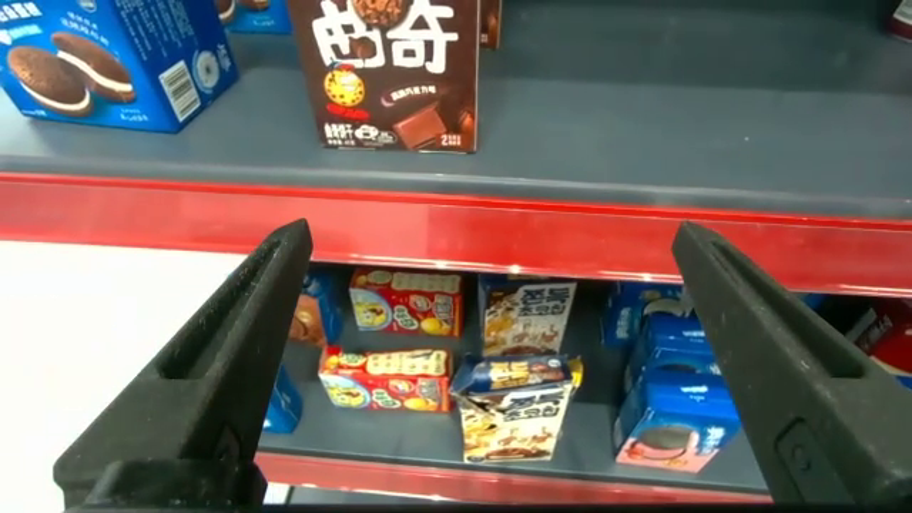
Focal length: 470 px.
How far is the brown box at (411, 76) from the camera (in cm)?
23.4
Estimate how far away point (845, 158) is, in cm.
25.3
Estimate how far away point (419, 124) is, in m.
0.241
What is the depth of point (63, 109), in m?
0.269
